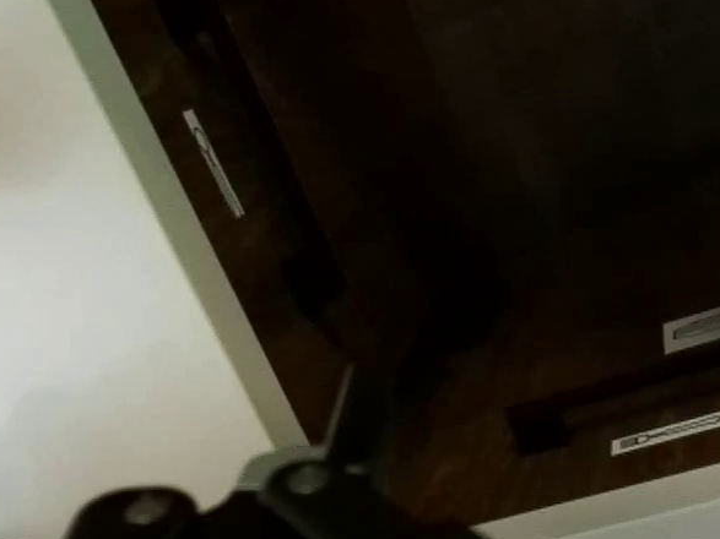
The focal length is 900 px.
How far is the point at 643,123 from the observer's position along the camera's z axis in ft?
3.965

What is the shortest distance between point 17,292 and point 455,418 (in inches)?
13.47

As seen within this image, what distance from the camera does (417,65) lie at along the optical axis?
4.176 feet

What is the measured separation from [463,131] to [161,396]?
86.0 cm

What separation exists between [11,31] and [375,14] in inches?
33.26

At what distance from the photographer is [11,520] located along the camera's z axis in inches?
22.25

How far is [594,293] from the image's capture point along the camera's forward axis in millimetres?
867

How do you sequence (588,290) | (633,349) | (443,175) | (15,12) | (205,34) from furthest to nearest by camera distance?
(443,175) → (588,290) → (633,349) → (205,34) → (15,12)

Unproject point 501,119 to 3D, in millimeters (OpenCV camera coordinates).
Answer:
(200, -212, 1265)

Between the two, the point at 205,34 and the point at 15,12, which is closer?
the point at 15,12

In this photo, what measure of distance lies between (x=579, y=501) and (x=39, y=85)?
1.191 ft

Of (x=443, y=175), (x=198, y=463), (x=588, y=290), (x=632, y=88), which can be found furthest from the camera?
(x=443, y=175)

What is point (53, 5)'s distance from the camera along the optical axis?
1.514ft

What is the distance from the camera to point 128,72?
0.499 meters

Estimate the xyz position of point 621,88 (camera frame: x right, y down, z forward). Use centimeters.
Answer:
(35.7, -24.8, 120.7)

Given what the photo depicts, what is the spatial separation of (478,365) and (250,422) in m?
0.355

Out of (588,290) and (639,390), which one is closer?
(639,390)

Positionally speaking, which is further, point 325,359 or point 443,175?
point 443,175

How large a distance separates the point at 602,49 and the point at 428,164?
291 millimetres

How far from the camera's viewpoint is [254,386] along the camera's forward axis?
0.500 metres

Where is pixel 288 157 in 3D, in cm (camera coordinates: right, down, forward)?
(-4.5, -7.3, 60.2)

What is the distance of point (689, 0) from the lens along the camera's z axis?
3.786 feet

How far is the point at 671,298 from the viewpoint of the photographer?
0.763 metres
